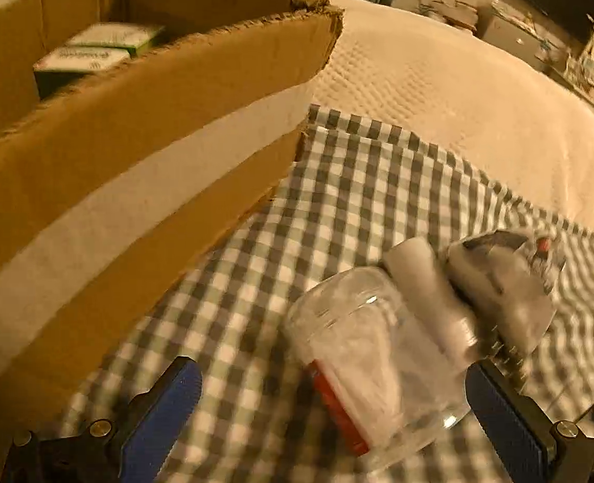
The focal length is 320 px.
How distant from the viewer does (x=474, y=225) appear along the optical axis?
0.775 ft

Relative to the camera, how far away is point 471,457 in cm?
11.9

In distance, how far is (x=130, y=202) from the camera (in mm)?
93

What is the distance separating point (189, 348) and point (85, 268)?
84mm

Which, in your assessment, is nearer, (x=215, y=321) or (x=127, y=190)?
(x=127, y=190)

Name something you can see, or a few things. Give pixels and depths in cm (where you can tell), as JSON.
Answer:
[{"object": "cardboard box", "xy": [111, 162], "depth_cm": 7.6}, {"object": "clear plastic bag", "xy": [372, 361]}]

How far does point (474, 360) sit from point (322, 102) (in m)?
0.24

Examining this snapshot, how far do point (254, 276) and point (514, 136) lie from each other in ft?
1.12

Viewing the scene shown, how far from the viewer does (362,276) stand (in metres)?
0.15

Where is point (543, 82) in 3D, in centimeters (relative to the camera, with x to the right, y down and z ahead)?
(41.8, -29.7, 39.2)

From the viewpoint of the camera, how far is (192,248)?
14.8cm

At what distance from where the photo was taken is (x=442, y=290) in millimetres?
173

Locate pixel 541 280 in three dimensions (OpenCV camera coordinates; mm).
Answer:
(127, 18, 132)

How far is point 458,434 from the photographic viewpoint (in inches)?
5.33

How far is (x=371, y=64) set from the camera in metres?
0.31

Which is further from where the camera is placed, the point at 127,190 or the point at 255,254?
the point at 255,254

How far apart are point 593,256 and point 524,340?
21.8cm

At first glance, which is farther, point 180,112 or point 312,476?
point 312,476
